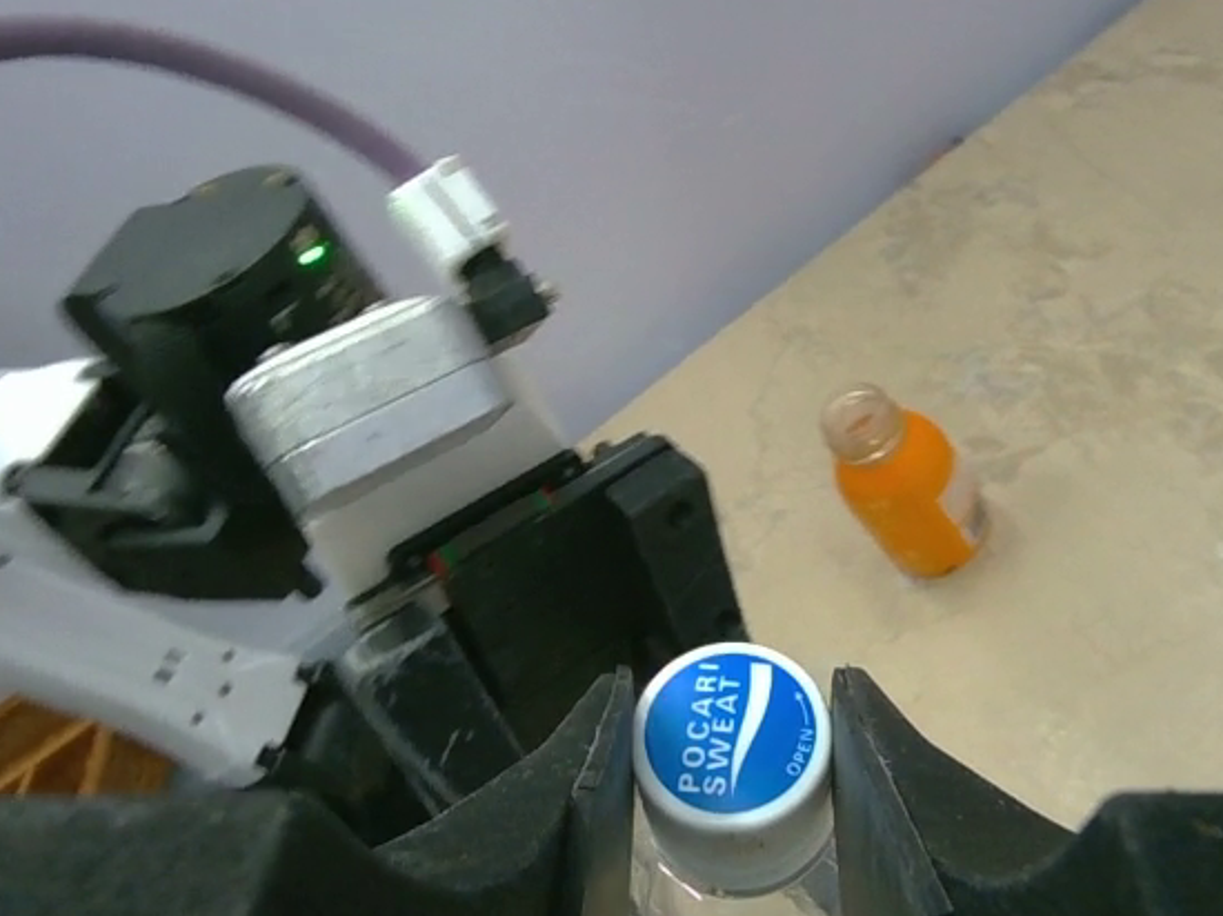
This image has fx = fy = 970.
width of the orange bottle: 6.1 cm
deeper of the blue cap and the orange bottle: the orange bottle
